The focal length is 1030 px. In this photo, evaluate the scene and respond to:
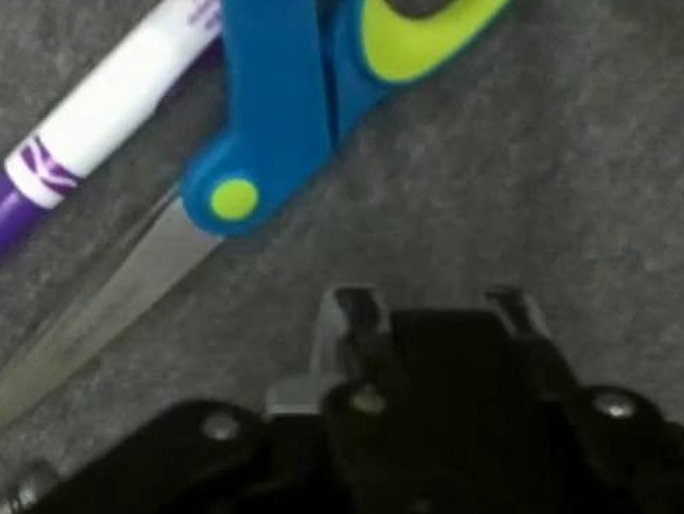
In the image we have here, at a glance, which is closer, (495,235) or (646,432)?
(646,432)

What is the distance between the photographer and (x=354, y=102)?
8.01 inches

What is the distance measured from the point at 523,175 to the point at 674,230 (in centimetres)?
3.6

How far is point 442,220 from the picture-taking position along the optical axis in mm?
230

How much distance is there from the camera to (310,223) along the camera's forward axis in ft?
0.75

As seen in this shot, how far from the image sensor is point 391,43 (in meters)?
0.20

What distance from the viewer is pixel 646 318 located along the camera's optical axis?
0.24 metres

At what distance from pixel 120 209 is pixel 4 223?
26 millimetres

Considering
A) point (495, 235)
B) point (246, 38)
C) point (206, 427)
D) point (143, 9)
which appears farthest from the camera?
point (495, 235)

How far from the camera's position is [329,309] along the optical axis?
166 mm

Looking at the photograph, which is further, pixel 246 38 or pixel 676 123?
pixel 676 123

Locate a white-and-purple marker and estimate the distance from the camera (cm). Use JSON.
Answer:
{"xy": [120, 91], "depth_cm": 20.4}

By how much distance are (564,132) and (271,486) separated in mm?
131

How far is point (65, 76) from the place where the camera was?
21.6cm

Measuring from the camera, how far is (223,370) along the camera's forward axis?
24.0cm

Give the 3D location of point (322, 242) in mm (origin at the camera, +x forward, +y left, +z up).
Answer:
(230, 5, 3)

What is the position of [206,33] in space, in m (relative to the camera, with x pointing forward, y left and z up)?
(0.200, 0.027, 0.044)
